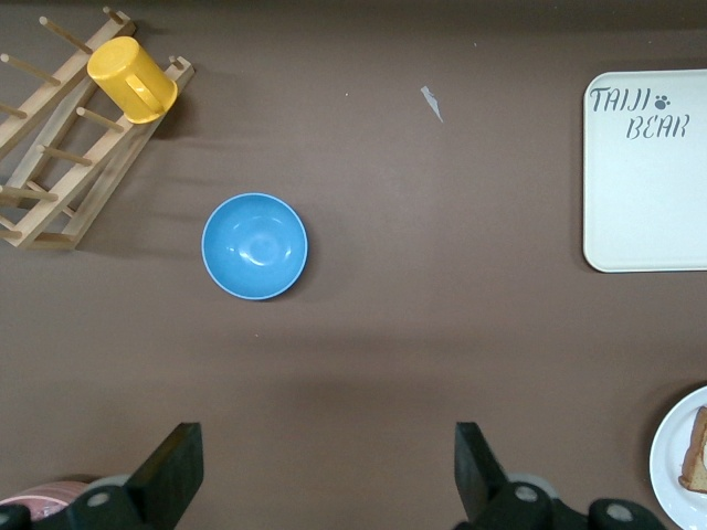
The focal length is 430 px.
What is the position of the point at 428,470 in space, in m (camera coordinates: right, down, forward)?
(0.098, 0.279, 0.591)

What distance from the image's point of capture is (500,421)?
0.585m

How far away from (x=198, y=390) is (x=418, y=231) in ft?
1.233

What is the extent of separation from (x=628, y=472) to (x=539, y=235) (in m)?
0.349

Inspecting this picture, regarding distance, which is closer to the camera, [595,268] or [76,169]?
[76,169]

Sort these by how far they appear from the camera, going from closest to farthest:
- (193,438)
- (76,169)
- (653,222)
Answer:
(193,438) < (76,169) < (653,222)

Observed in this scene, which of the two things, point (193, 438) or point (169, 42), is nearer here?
point (193, 438)

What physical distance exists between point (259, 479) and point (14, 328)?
405mm

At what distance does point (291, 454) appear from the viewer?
1.954 feet

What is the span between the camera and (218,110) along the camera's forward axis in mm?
576

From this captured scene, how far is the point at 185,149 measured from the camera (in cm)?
58.0

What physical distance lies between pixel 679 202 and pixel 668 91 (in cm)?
14.7

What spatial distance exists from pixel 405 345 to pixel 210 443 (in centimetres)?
30.7

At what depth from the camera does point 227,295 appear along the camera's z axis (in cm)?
58.8

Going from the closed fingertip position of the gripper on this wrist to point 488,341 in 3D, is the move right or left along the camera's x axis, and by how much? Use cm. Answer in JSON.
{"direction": "right", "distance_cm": 18.9}

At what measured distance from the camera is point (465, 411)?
586 millimetres

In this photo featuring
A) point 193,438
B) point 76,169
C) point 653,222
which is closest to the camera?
point 193,438

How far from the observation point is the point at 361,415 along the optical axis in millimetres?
590

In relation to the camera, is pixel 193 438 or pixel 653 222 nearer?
pixel 193 438

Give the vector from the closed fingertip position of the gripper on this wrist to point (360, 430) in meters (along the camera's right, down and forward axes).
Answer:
(0.015, 0.159, 0.427)

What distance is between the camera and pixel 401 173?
574 mm

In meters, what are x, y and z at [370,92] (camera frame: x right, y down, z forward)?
(0.018, -0.238, 0.570)

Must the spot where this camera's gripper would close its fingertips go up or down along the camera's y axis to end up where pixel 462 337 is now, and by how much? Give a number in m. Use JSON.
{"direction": "down", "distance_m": 0.029}

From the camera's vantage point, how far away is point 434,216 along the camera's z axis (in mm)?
576

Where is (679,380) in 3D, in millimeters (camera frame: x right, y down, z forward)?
(439, 150, 577)

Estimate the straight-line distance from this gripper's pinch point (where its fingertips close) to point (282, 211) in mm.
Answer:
417

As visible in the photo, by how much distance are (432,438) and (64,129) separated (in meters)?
0.652
